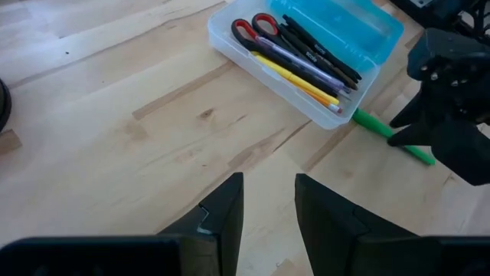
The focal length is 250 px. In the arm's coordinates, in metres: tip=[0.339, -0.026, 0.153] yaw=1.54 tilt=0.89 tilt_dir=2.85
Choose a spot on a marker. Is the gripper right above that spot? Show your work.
Marker: pixel (375, 124)
Spot straight below the gripper: (210, 233)
Offset right in the image ≈ 0.216 m
Offset up in the image ≈ 0.149 m
Image right, in the arm's axes = (cos(yaw), sin(yaw)) = (cos(1.54), sin(1.54)) = (0.031, 1.000)
Image up, in the arm's axes = (-sin(yaw), cos(yaw)) = (-1.000, 0.031)
Move = offset right × image right + offset up × image up = 0.216 × (0.031, 1.000) + 0.149 × (-1.000, 0.031) = (-0.142, 0.221) m
Goal = tip + move = (0.339, -0.026) + (-0.142, 0.221) = (0.197, 0.195) m
Length of the move = √((-0.142)² + 0.221²) = 0.263 m
Lined up (within 0.02 m)? 0.263 ≥ 0.02, so no
